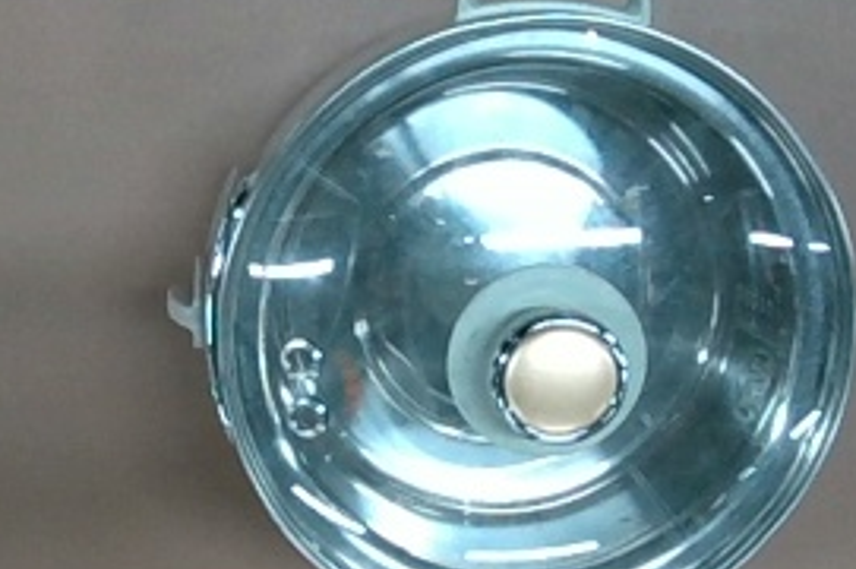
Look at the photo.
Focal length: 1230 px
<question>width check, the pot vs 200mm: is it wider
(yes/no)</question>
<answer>Yes</answer>
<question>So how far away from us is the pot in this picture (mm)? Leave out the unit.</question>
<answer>416</answer>
